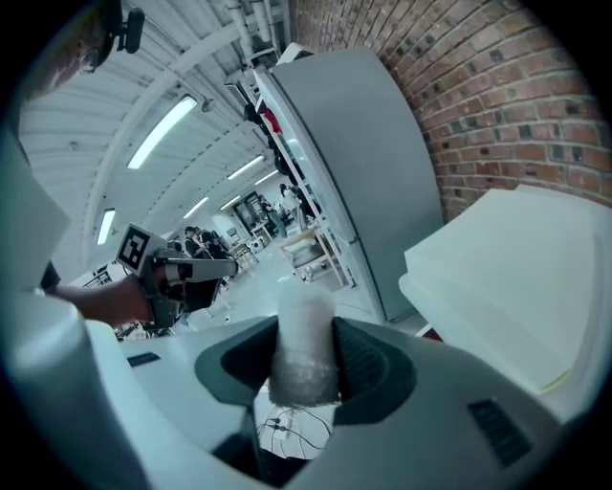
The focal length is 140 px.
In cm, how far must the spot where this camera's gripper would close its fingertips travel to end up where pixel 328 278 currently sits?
163.4

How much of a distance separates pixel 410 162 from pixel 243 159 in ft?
13.769

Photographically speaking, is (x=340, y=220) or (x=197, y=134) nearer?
(x=340, y=220)

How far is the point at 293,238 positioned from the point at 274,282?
1373mm

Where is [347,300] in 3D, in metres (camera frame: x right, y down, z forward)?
(0.364, 0.501, 1.252)

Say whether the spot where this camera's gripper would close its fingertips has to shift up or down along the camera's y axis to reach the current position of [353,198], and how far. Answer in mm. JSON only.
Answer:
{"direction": "up", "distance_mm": 241}

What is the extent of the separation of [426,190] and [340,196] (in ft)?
1.455

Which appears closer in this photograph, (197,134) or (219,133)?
(197,134)

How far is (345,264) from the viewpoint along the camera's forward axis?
1282 millimetres

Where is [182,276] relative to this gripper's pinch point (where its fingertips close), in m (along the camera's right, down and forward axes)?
(-0.180, -0.008, 0.065)

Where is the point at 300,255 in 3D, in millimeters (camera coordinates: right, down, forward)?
(-78, 103, 1550)

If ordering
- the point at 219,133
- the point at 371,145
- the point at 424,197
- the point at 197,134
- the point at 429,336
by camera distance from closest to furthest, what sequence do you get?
the point at 429,336 < the point at 371,145 < the point at 424,197 < the point at 197,134 < the point at 219,133

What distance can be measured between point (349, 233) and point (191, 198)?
4.895 metres

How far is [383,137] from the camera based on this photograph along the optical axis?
0.464 meters

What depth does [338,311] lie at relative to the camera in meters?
1.191

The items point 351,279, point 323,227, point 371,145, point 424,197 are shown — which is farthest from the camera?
point 351,279

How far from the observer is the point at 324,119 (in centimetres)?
43.5

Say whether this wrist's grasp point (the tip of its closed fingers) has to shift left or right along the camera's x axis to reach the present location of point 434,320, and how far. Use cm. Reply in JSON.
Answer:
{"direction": "right", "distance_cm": 18.3}

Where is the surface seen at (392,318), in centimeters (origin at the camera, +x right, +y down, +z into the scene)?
(56.2, 48.3, 81.8)

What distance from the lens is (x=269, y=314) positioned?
161.2cm

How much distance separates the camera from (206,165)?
2.756 m

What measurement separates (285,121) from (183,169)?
354.4cm

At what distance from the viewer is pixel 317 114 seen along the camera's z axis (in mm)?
428

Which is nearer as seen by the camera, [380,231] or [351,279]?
[380,231]

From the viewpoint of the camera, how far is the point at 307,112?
0.423 meters

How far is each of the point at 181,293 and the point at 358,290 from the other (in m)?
1.343

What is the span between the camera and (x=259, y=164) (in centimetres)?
356.8
